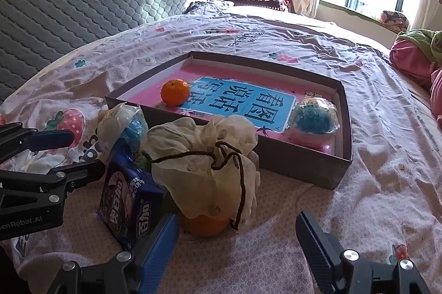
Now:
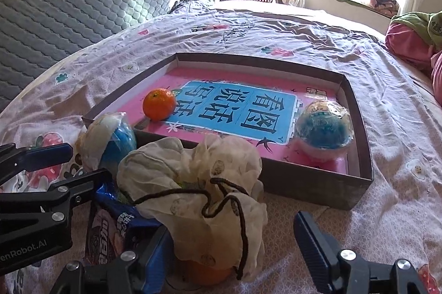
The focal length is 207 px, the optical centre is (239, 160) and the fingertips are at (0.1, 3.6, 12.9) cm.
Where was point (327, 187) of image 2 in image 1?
[312, 165]
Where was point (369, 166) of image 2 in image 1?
[349, 151]
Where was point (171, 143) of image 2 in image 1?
[186, 122]
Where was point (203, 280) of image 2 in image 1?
[202, 232]
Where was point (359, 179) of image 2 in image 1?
[340, 159]
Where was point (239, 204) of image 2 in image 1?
[240, 158]
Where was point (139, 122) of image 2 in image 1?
[156, 106]
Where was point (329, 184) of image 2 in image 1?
[313, 162]
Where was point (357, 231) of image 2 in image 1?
[337, 205]
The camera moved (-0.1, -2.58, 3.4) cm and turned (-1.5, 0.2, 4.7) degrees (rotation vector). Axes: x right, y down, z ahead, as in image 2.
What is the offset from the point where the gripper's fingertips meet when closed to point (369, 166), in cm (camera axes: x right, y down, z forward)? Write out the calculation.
Same point in image 1: (349, 151)
Lens distortion: too large to triangulate
Depth ≈ 14.0 cm
Right of the camera ≈ 10.3 cm
Down from the camera ≈ 0.4 cm
Offset = (right, down, depth) - fingertips = (10.3, 0.4, 14.0) - (0.1, 3.6, 12.9) = (10.2, -3.2, 1.1) cm
Would closing now pinch that exact spot? no
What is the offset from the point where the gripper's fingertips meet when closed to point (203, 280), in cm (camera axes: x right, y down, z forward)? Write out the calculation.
Same point in image 1: (202, 232)
Lens distortion: too large to triangulate
Depth ≈ 11.0 cm
Right of the camera ≈ -2.2 cm
Down from the camera ≈ 7.4 cm
Offset = (right, down, depth) - fingertips = (-2.2, 7.4, 11.0) - (0.1, 3.6, 12.9) = (-2.3, 3.8, -1.9) cm
Would closing now pinch that exact spot? no
